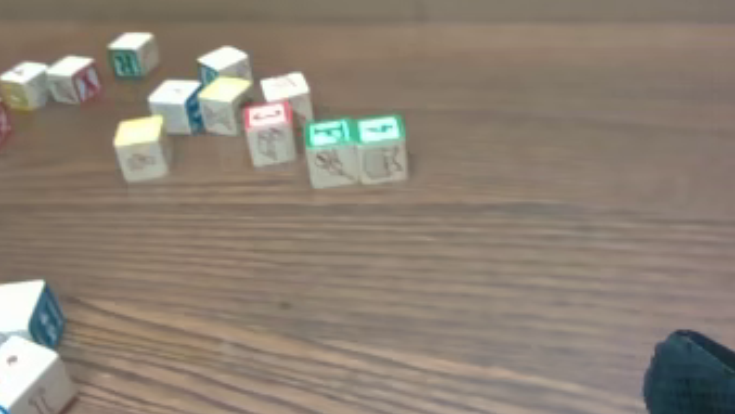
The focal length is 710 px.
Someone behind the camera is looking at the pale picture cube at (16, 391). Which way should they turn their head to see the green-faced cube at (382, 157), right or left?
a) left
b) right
b)
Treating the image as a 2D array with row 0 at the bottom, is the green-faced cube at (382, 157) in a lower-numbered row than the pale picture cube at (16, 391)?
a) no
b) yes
a)
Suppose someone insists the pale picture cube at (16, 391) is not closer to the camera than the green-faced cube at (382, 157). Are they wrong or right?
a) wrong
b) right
a)
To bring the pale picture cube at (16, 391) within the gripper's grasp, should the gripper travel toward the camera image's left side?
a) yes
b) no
a)
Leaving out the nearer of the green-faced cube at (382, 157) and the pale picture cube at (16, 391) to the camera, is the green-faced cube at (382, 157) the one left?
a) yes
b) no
a)
